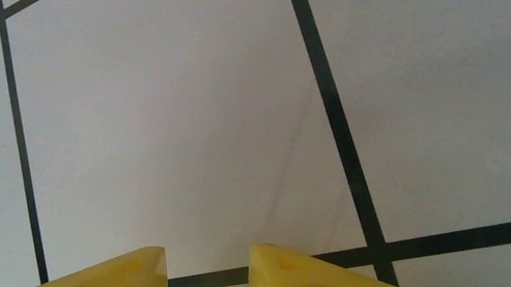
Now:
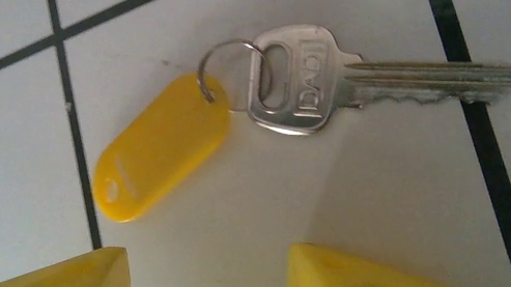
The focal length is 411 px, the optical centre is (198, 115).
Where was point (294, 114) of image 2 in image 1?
out of view
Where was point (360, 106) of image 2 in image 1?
out of view
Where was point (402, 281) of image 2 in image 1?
on the gripper
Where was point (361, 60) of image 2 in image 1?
out of view
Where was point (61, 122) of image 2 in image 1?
out of view
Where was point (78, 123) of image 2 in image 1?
out of view
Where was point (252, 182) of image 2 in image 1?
out of view
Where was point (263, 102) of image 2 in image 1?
out of view
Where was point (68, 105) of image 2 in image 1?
out of view
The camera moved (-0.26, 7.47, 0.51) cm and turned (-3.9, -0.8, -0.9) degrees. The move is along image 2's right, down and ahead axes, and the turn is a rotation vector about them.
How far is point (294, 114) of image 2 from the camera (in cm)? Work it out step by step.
Same point in image 1: out of view, so can't triangulate
Depth ≈ 9.4 cm
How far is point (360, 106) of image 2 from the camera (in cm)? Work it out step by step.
Same point in image 1: out of view, so can't triangulate
Depth ≈ 8.8 cm
